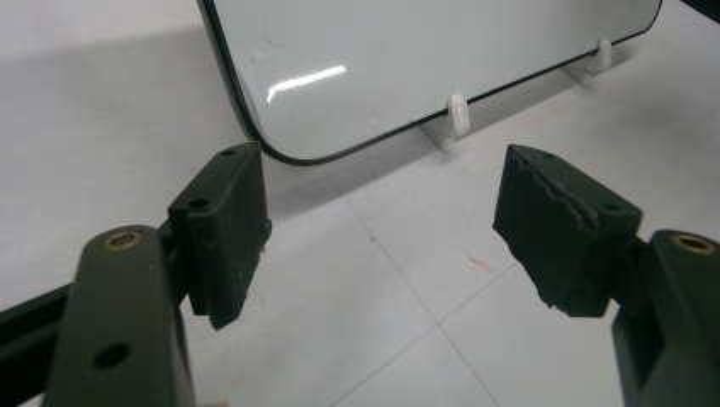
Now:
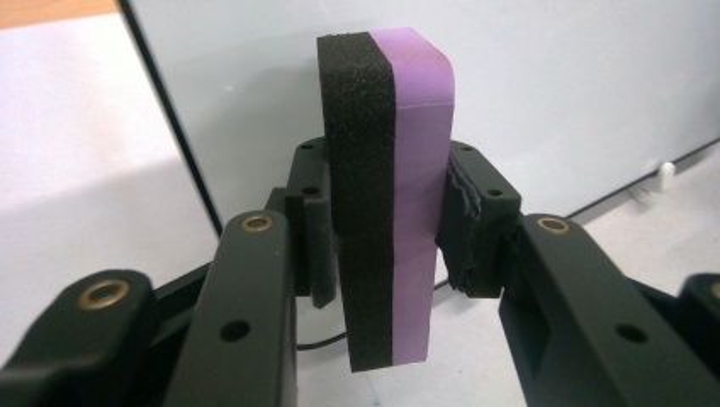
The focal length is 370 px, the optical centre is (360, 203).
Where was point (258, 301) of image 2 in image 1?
on the gripper
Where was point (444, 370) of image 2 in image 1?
[436, 211]
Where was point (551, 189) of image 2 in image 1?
[513, 39]
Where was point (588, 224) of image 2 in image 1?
[546, 101]
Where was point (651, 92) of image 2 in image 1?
out of view
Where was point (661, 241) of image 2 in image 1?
[609, 116]
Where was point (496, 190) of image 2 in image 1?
on the gripper
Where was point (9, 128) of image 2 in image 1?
out of view
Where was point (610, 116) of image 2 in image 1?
out of view
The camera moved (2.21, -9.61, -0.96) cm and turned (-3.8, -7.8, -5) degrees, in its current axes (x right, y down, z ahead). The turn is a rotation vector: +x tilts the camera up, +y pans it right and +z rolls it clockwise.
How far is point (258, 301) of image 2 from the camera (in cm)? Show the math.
In image 1: it moves with the camera, so can't triangulate
Estimated depth ≈ 5.8 cm
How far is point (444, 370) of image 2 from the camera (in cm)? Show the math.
In image 1: (436, 211)
Lens distortion: small
Without the rotation = (436, 211) rotated by (3.8, 7.8, 5) degrees = (490, 195)
Disparity in y = 195 - 370 = -175 px
Pixels from centre = 195 - 203 = -8 px
Depth = (focal length × move down - pixels from centre × move ahead) / disparity = (370 × (-9.61) - (-8) × (-0.96)) / (-175) = (-3555.7 - 7.68) / (-175) = -3563.38 / (-175) = 20.4 cm
